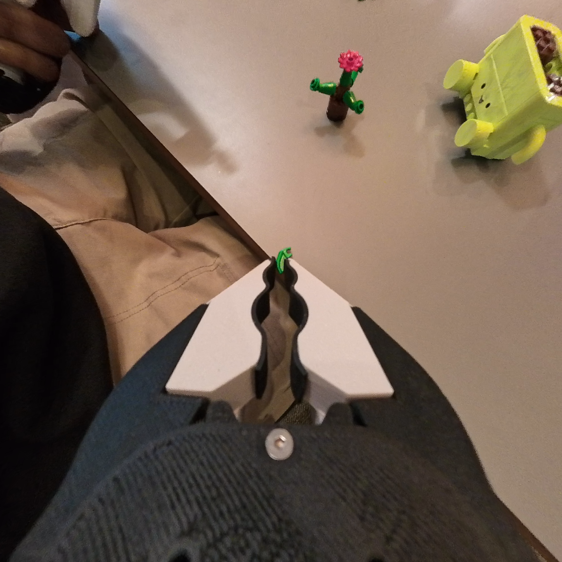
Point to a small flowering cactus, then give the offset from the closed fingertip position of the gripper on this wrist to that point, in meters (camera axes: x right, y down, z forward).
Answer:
[342, 88], offset (0.041, -0.116, 0.006)

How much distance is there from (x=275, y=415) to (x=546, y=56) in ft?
0.984

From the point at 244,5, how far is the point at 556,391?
0.366 meters

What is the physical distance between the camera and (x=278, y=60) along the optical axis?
0.192 m

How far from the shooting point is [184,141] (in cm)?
17.6

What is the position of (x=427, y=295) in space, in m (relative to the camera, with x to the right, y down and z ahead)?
(0.096, 0.009, 0.154)

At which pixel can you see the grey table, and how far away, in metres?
(395, 243), 0.161 metres

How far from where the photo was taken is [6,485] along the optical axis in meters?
0.126

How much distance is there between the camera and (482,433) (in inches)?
5.39

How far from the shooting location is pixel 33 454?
0.442 feet

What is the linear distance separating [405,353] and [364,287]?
0.084 meters

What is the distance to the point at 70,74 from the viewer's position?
270 mm

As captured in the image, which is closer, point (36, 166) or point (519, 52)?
point (519, 52)

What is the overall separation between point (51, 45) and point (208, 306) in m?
0.232

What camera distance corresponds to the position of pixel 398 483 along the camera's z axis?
0.146ft

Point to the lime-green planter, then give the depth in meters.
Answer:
[514,100], 0.141 meters

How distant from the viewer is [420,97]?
185 mm

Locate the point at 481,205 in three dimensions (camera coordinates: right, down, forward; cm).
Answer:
(14.2, -5.3, 16.7)

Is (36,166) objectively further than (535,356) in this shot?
Yes
